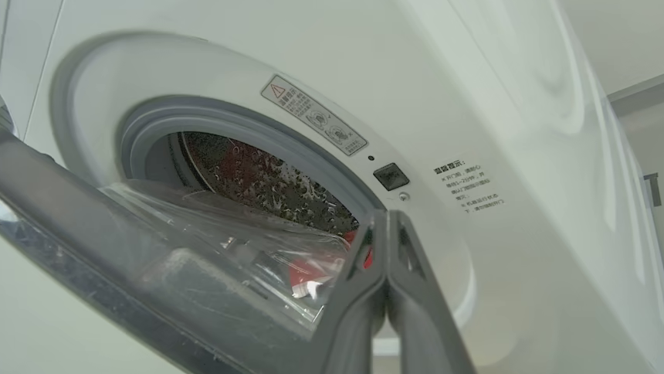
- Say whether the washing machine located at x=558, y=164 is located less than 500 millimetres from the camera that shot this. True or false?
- True
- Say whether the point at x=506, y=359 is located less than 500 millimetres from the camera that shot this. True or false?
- True
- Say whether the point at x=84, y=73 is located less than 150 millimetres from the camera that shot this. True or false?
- False
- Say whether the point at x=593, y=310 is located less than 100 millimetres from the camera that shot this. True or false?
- False
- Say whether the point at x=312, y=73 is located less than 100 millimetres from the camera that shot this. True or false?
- False
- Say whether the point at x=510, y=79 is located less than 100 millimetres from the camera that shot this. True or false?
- False
